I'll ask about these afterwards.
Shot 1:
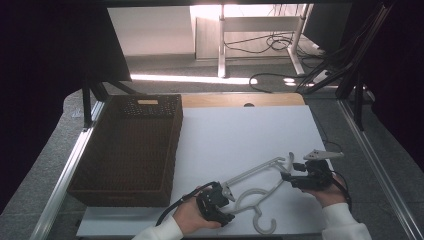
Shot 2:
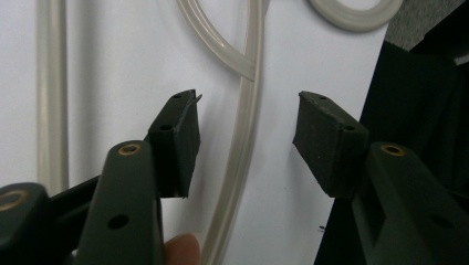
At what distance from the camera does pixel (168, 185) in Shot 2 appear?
3.2 inches
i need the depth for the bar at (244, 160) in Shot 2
4.7 inches
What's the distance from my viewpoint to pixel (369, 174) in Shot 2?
2.9 inches
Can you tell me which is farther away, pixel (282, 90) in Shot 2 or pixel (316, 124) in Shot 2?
pixel (282, 90) in Shot 2
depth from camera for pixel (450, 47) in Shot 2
11.0 inches
